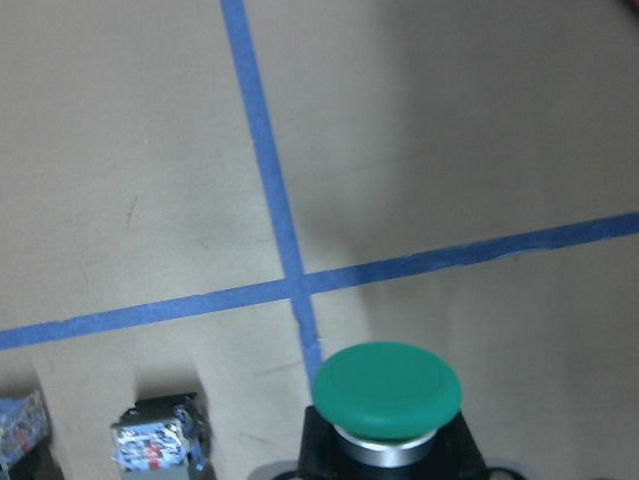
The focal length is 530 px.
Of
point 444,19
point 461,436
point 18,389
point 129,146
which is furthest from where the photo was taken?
point 18,389

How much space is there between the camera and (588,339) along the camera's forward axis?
25.1 centimetres

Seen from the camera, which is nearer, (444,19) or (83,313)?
(444,19)

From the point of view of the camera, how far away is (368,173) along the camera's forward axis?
0.800 feet

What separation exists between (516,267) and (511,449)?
0.097 m

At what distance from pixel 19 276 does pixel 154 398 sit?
9.0 centimetres

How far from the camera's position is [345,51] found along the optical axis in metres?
0.234

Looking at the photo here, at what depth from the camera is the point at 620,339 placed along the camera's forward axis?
0.250 m

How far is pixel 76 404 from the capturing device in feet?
0.908

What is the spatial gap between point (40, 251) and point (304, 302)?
0.131 meters

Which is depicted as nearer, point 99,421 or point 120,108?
point 120,108

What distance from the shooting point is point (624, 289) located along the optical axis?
0.805ft

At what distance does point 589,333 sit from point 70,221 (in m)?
0.257

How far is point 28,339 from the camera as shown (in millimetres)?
271

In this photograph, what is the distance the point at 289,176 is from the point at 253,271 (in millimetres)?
50

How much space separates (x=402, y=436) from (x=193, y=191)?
163 mm

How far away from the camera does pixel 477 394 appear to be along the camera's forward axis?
260 millimetres

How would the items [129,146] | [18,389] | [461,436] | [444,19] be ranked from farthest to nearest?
[18,389], [129,146], [444,19], [461,436]

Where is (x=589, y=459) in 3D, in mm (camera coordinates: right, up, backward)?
(139, -113, -263)

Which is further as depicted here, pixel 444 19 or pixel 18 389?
pixel 18 389

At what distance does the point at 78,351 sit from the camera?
0.271m

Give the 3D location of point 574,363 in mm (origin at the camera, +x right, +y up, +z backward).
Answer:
(126, -61, -254)

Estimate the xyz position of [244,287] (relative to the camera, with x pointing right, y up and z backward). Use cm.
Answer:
(-3.7, -2.3, -25.8)
